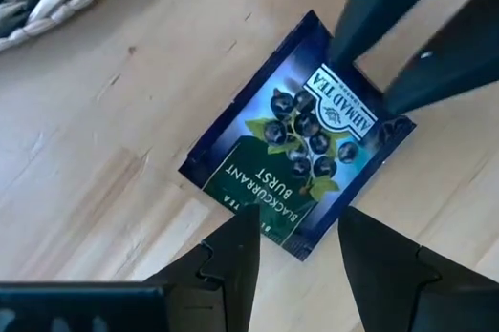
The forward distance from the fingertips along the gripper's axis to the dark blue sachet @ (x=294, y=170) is 2 centimetres.
